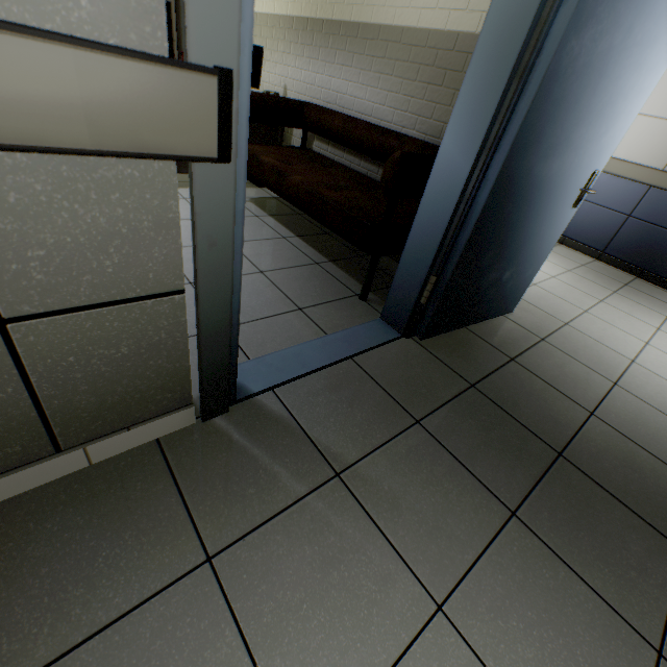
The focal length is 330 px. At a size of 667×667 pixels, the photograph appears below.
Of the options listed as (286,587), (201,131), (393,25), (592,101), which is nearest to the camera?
(201,131)

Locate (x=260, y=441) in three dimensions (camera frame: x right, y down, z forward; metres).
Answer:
(-0.29, 0.43, 1.33)

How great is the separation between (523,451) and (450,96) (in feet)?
7.74

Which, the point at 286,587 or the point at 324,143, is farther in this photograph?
the point at 324,143

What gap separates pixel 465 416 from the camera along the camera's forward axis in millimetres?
1674

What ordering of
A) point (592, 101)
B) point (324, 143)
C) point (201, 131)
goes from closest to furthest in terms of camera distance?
point (201, 131) < point (592, 101) < point (324, 143)

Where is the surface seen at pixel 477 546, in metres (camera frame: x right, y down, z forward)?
(0.51, 0.75, 1.18)

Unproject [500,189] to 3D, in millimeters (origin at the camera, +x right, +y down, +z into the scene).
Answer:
(789, -681, 1573)

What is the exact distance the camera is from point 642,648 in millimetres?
1034

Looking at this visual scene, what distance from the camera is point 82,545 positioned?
95 centimetres

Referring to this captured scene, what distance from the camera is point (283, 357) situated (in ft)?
5.57

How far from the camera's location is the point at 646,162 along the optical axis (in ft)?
13.1

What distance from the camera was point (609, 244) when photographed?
4441 mm

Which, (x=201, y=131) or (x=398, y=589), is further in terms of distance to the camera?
(x=398, y=589)

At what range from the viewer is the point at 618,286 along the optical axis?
3855 millimetres

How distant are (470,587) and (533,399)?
116 centimetres

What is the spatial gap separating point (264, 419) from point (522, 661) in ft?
3.64

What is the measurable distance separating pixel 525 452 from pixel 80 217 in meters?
1.87

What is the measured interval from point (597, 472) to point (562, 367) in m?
0.84

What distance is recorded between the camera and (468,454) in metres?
1.49

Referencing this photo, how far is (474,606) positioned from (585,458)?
1.01 meters

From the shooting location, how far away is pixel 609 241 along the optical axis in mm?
4434

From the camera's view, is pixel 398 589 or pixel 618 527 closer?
pixel 398 589
